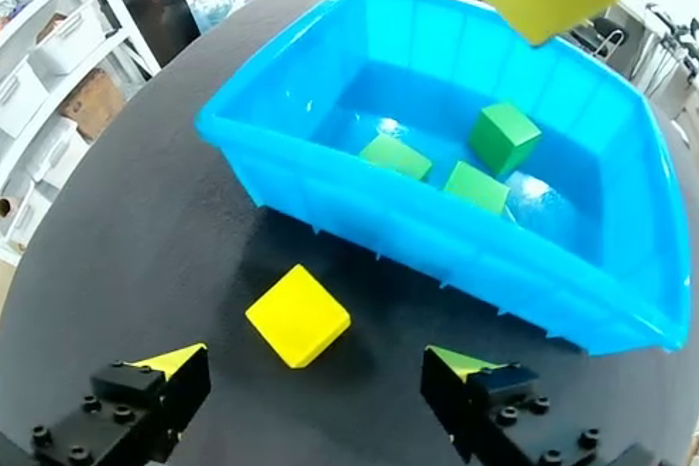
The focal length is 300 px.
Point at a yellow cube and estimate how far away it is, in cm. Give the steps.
Position in the image: (295, 317)
Endpoints: (271, 288), (325, 347)
Apparent size = sqrt((325 - 271)**2 + (347 - 288)**2) = 80 px
True size ~ 3.1 cm
Distance from the camera = focal length * true size / apparent size = 300 * 3.1 / 80 = 11.6 cm
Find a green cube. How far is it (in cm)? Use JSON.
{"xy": [503, 140], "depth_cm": 12.8}
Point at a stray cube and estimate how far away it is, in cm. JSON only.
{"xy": [387, 151], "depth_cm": 13.0}
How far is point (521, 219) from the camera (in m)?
0.139
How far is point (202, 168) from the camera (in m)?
0.188
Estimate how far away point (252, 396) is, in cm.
12.9
